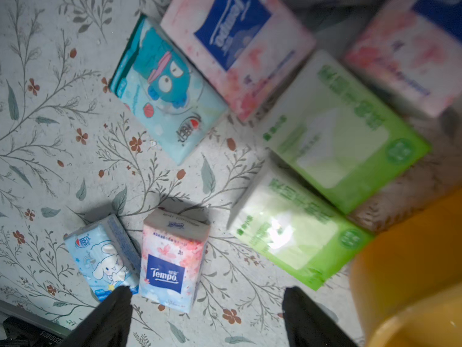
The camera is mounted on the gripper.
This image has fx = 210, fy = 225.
Prompt: If you slide a card upward over the picture from the bottom, which of the green packet at x=286, y=223 or the pink-and-white pocket tissue packet at x=246, y=42 disappears later?
Response: The pink-and-white pocket tissue packet

Prompt: Reading the picture as a north-up map, is the pink-and-white pocket tissue packet at x=246, y=42 further north than the green packet at x=286, y=223?
Response: Yes

